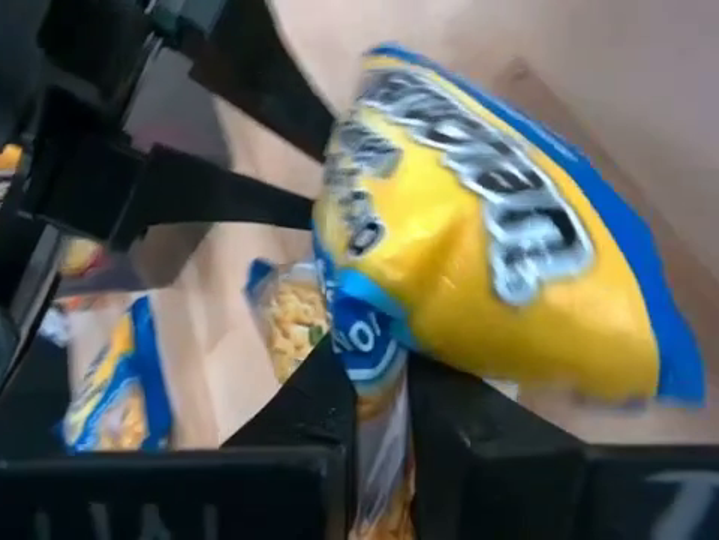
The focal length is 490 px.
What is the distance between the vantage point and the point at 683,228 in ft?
0.361

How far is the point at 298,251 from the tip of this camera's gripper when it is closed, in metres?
0.111

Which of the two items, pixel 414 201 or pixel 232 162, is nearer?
pixel 414 201

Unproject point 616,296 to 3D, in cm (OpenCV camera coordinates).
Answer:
(4.0, 0.4, 7.8)

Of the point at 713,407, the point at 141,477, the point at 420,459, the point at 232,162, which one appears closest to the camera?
the point at 141,477

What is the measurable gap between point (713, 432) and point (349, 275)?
85 millimetres

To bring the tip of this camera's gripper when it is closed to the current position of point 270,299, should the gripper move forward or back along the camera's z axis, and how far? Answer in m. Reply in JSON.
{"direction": "forward", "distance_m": 0.023}

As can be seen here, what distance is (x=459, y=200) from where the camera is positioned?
85 millimetres

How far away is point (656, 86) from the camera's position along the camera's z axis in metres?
0.115

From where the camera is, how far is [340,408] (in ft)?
0.223

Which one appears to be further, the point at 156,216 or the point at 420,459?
the point at 156,216

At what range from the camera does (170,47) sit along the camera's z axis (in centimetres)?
12.2

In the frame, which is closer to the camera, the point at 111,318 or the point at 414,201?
the point at 414,201

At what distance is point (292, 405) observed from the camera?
69 millimetres

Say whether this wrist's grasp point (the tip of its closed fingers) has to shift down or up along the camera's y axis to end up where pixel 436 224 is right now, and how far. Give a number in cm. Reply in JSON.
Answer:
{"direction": "up", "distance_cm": 2.6}

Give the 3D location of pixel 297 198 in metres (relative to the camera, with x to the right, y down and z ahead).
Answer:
(-0.018, -0.021, 0.141)

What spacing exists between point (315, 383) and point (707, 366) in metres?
0.086

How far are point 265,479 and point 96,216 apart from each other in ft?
0.326

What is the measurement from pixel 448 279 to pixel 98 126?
0.290ft

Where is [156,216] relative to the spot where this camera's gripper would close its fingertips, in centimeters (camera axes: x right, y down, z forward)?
(-5.6, -3.1, 0.9)

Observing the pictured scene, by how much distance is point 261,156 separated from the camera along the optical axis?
0.238 metres

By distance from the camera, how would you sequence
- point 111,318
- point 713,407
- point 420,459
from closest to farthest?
point 420,459 → point 713,407 → point 111,318

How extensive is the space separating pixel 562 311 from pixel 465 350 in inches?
0.65

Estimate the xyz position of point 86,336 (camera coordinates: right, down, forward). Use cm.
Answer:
(-26.1, 6.4, 45.3)

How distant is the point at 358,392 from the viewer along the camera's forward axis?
0.263 ft

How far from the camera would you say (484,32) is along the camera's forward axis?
5.88 inches
